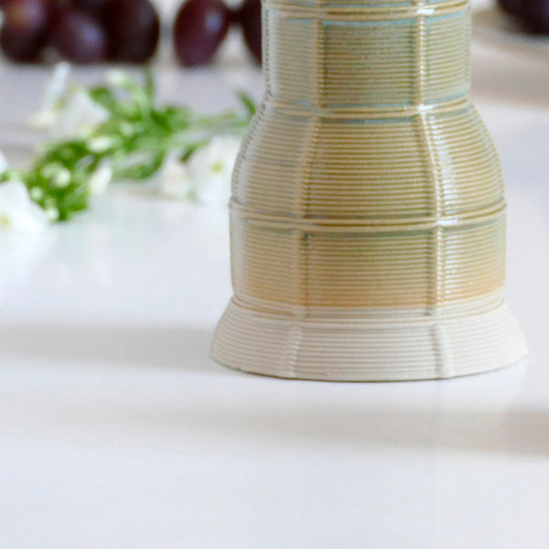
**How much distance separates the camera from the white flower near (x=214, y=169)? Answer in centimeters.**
Depth: 63.3 cm.

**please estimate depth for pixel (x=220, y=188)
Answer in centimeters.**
63.8 cm.

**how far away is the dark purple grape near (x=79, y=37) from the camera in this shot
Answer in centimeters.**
Somewhere near 84.0 cm.

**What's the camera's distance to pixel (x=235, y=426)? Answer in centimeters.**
Close to 45.9 cm.

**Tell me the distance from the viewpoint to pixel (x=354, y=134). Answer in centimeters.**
Approximately 46.9 cm.

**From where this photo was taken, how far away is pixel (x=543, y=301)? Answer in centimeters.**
It's 53.1 cm away.

